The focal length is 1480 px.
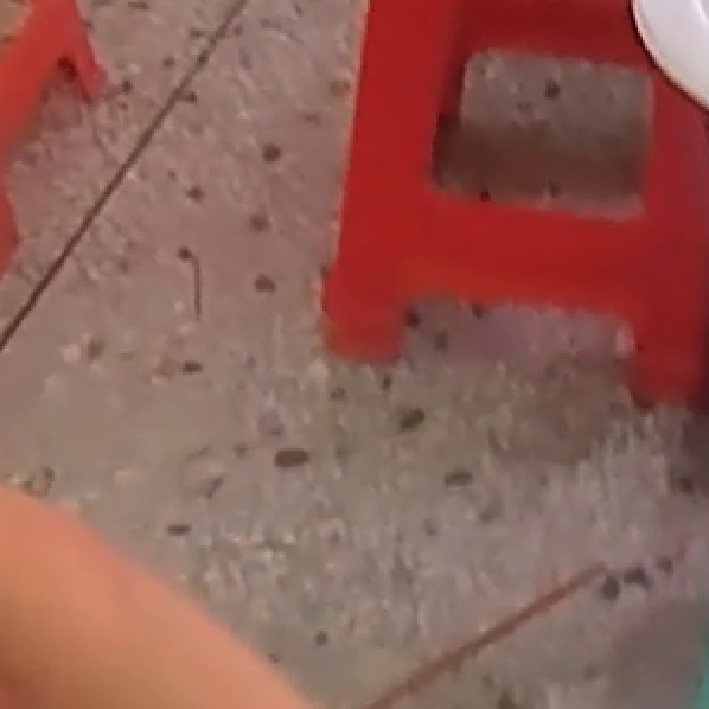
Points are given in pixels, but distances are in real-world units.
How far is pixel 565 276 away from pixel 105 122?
0.610 metres

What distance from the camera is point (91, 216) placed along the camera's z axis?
1611mm

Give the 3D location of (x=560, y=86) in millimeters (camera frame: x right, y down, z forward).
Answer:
(240, -312, 1720)

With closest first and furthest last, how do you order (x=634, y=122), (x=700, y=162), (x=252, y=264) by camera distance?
(x=700, y=162)
(x=252, y=264)
(x=634, y=122)

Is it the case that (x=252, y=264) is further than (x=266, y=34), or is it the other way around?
(x=266, y=34)

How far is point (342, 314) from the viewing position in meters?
1.488

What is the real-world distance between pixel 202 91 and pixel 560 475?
2.239 ft

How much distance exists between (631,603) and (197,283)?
55.6 centimetres

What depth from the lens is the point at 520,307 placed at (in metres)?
1.486

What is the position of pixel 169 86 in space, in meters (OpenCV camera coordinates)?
(-0.222, -0.321, 1.768)

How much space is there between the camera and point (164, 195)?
5.366ft

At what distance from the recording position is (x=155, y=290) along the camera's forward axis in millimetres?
1527

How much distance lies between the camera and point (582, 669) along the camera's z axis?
122.7 cm

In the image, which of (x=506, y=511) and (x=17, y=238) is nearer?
(x=506, y=511)

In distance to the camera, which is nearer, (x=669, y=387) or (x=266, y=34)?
(x=669, y=387)

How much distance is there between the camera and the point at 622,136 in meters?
1.719

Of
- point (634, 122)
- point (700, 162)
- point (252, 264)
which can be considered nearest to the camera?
point (700, 162)

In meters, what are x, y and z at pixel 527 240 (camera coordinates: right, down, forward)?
(0.162, -0.107, 1.386)

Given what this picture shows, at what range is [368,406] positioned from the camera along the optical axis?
143.4 cm

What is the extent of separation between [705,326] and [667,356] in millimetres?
56

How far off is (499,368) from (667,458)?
190mm

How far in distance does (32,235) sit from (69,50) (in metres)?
0.269

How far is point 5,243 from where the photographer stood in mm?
1518
